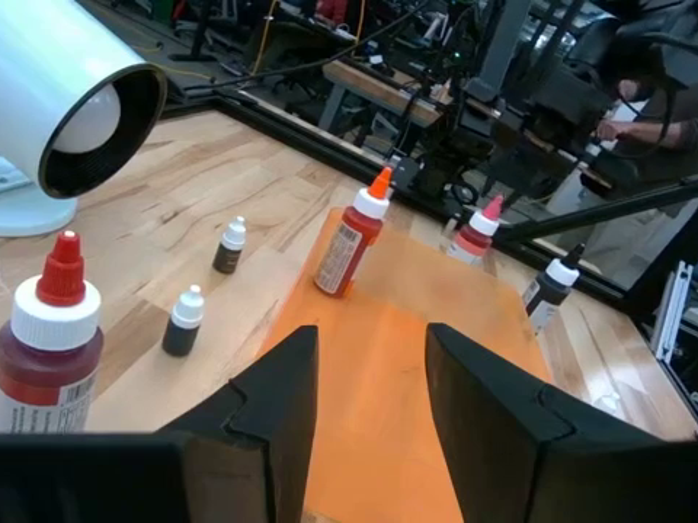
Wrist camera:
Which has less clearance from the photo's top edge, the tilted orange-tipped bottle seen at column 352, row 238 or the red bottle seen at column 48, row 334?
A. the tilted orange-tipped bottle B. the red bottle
A.
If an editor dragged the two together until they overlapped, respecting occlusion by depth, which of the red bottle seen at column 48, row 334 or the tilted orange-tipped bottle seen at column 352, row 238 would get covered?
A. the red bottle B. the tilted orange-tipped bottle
B.
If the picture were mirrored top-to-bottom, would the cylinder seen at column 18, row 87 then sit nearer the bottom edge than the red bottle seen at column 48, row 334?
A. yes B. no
A.
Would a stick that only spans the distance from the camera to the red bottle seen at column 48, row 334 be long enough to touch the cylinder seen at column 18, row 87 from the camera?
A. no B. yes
A.
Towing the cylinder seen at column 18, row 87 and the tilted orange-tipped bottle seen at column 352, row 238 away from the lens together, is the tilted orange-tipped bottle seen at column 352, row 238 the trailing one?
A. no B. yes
A.
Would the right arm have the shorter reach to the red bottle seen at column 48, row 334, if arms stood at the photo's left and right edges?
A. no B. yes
A.
